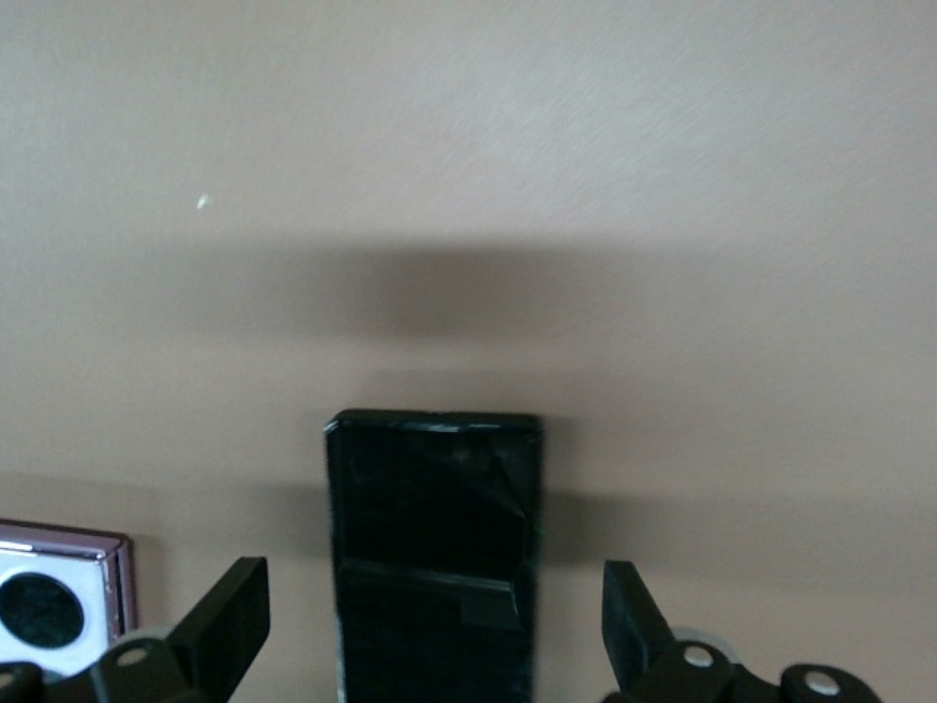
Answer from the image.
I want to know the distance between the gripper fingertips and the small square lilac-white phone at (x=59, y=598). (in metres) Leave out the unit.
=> 0.143
